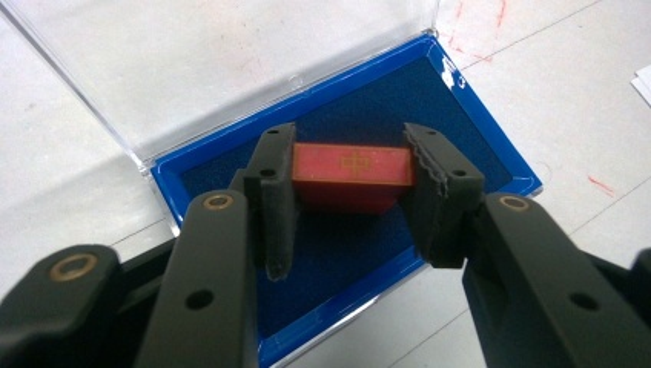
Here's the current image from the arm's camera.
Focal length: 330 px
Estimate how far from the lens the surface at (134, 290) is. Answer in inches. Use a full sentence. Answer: The distance from the camera to the surface at (134, 290) is 2.7 in.
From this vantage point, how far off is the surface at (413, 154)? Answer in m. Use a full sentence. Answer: Looking through the camera, the surface at (413, 154) is about 0.098 m away.
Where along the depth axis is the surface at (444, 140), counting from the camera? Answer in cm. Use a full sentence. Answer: The distance between the lens and the surface at (444, 140) is 9.8 cm.
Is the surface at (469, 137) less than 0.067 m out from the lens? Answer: Nope
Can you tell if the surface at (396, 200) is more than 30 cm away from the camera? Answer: Nope
